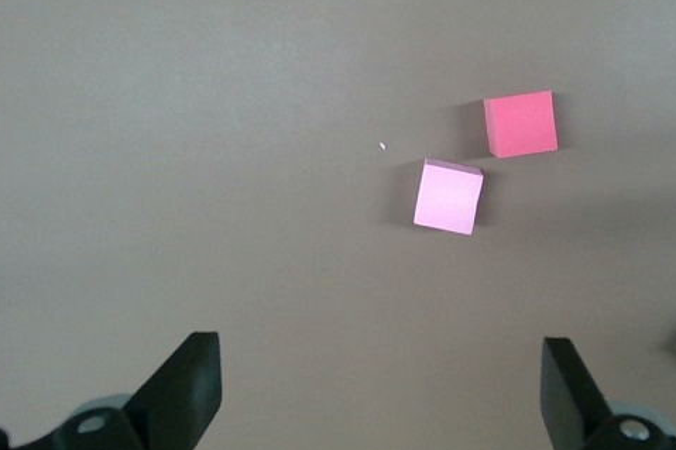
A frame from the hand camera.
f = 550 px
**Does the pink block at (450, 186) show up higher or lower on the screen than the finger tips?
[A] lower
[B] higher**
[B] higher

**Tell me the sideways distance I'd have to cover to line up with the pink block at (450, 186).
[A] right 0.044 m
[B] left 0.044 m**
[A] right 0.044 m

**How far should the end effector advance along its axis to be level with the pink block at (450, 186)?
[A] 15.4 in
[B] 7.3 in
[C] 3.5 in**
[A] 15.4 in

